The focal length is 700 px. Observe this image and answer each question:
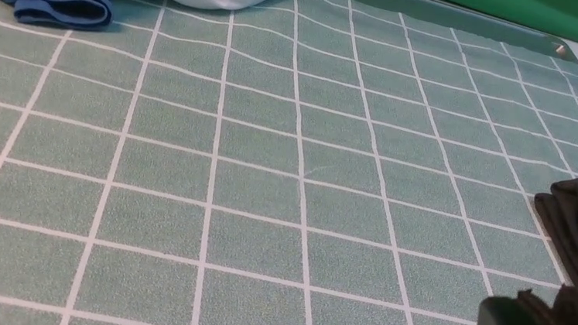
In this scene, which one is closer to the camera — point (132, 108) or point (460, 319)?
point (460, 319)

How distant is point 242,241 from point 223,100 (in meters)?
0.126

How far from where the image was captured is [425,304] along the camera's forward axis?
33.4 centimetres

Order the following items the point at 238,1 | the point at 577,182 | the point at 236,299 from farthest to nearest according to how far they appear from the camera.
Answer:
the point at 238,1, the point at 577,182, the point at 236,299

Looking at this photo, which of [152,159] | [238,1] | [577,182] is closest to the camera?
[152,159]

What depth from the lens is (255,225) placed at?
13.74 inches

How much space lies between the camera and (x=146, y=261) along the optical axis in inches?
12.25

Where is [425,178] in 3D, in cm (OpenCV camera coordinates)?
(8.2, 1.0, 42.3)

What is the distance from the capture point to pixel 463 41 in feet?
2.054

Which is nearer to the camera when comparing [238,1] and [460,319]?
[460,319]

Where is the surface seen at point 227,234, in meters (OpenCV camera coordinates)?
(-0.030, 0.035, 0.338)

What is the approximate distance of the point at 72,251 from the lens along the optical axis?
30.4 centimetres

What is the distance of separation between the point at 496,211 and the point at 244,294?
179 millimetres

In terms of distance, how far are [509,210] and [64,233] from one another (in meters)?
0.255

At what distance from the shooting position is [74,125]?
1.232 feet

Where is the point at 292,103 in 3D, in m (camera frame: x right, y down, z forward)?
(0.002, -0.039, 0.456)

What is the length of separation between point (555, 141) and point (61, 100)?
1.134 ft

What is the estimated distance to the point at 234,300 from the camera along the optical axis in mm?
305

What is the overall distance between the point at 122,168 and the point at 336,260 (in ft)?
0.389

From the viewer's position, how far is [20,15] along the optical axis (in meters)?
0.446

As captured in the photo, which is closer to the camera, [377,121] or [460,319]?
[460,319]

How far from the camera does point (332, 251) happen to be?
347 mm

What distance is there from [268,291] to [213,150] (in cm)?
10.5
